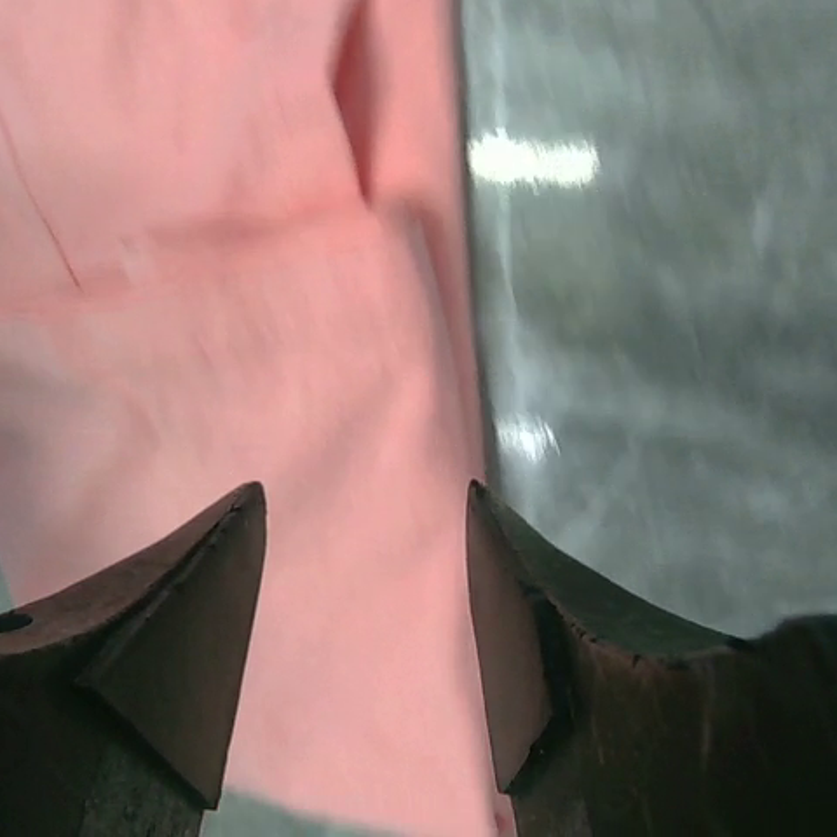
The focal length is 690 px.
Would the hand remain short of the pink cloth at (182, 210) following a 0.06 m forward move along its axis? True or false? True.
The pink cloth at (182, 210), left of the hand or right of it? Left.
